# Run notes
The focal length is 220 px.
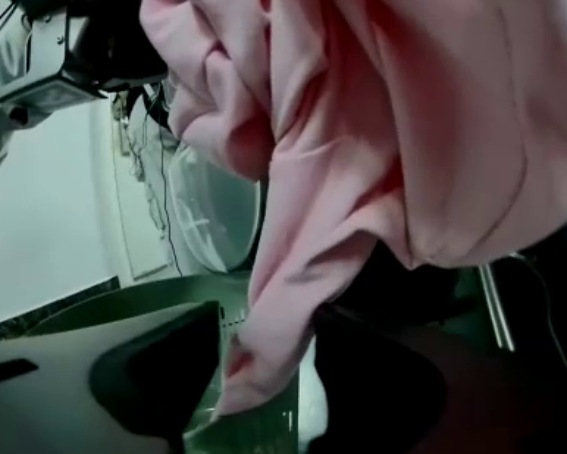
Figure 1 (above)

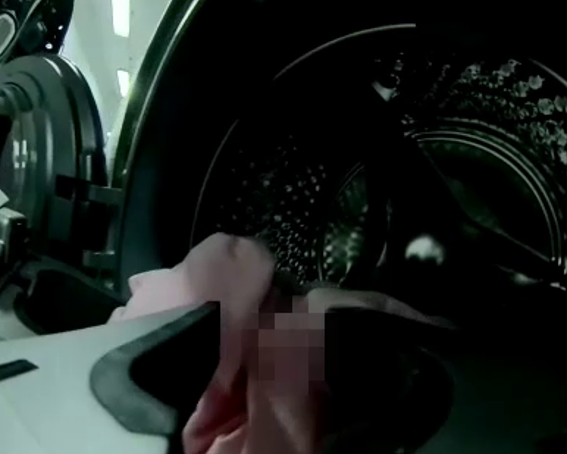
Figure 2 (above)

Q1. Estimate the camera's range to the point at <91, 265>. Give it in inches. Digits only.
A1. 8.4

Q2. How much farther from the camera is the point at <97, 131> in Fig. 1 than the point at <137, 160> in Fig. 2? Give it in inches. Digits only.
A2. 31.5

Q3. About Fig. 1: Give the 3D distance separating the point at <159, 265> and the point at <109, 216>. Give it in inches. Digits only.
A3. 19.8

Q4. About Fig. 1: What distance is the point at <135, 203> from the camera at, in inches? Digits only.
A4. 50.2

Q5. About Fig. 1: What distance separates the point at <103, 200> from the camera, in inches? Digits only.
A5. 41.4

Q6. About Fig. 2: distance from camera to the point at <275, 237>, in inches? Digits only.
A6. 19.3

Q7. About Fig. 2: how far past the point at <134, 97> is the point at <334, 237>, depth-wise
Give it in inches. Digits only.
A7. 13.8

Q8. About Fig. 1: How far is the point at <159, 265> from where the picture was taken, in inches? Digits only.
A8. 57.0

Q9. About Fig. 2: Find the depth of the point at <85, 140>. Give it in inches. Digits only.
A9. 7.7

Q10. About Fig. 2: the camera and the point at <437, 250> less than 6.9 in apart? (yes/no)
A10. No.

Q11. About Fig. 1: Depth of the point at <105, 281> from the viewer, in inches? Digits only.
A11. 41.2

